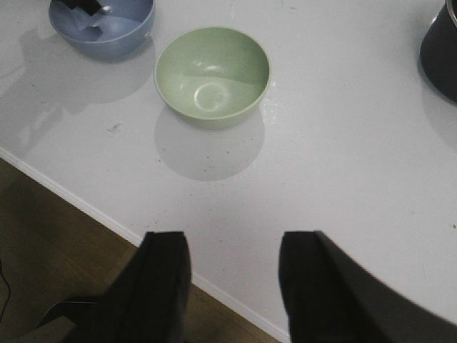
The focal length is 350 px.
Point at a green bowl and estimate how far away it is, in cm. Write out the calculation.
Position in the image: (211, 74)
Endpoints: (181, 113), (245, 35)
Span in pixels = √((245 - 181)² + (113 - 35)²) = 101 px
Real span ≈ 12.0 cm
Distance = focal length × real span / span in pixels = 350 × 12.0 / 101 = 41.6 cm
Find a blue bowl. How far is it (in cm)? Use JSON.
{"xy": [83, 30], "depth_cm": 49.5}
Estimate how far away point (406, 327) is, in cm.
6.8
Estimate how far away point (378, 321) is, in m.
0.07
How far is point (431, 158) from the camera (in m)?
0.41
